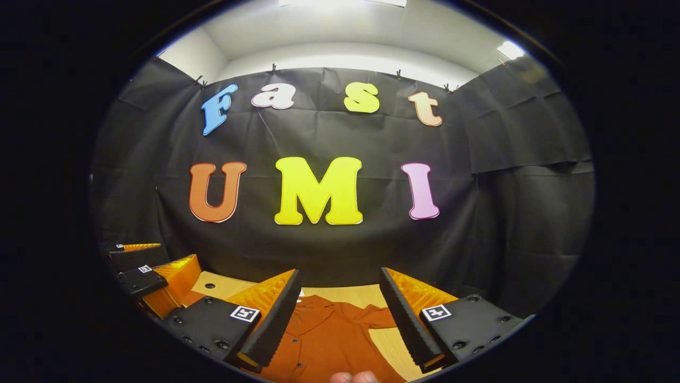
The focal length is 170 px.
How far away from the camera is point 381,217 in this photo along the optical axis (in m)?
0.748

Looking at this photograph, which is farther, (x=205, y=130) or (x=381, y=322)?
(x=205, y=130)

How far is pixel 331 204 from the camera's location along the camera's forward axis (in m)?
0.723

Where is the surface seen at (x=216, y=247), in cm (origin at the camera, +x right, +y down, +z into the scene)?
(-57.6, 27.2, 60.5)

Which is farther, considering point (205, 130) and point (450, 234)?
point (450, 234)

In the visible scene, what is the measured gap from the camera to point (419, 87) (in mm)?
897

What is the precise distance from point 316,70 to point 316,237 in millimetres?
1072

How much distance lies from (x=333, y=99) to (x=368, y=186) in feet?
1.832

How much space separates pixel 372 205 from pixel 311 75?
0.908 metres

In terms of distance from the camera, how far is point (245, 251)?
0.645m

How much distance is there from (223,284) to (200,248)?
234mm

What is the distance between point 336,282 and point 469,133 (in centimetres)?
131.6

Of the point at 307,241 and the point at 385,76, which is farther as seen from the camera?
the point at 385,76

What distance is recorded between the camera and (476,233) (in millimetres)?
770

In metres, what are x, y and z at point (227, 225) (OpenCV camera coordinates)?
(-0.497, 0.149, 0.620)

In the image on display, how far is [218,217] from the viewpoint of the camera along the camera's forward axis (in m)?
0.608

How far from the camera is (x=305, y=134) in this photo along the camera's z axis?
0.733 metres

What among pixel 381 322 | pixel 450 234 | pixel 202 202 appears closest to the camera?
pixel 381 322

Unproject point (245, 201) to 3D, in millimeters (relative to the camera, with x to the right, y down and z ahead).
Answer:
(-411, 30, 655)

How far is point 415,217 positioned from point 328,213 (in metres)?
0.419

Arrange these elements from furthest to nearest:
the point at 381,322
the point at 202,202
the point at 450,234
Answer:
the point at 450,234, the point at 202,202, the point at 381,322

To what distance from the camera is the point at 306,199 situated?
2.321 ft

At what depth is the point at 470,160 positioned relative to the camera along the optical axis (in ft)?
2.816
